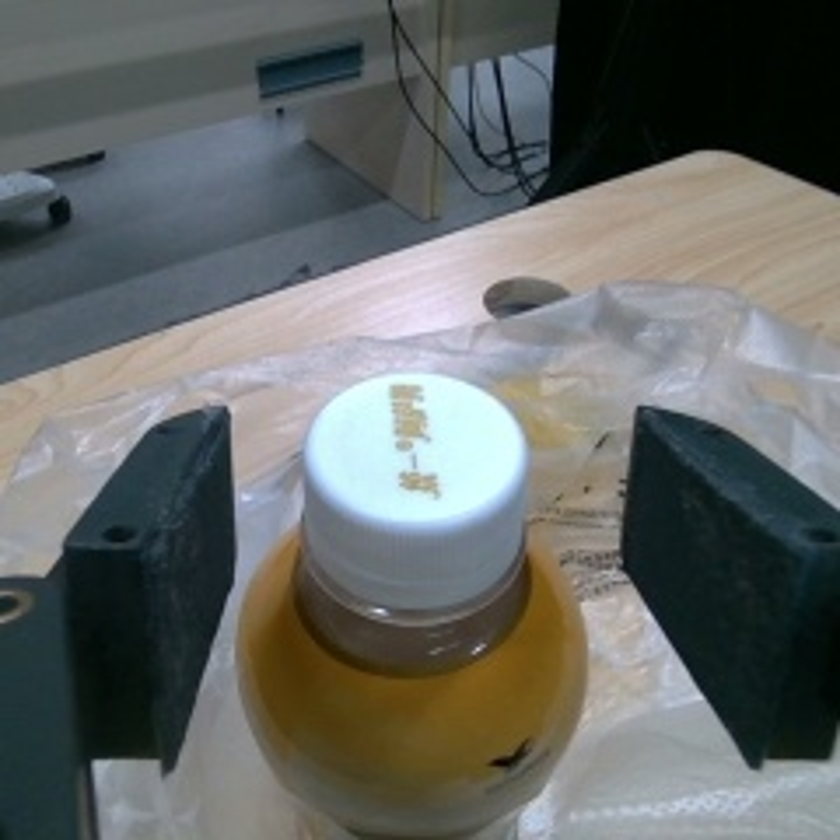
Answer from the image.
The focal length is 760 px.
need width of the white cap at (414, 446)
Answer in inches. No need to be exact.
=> 1 inch
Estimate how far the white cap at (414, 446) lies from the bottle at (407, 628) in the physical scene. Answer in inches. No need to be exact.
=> 1 inch
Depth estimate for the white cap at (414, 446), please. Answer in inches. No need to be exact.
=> 4 inches
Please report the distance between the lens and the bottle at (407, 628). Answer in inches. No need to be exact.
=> 4 inches
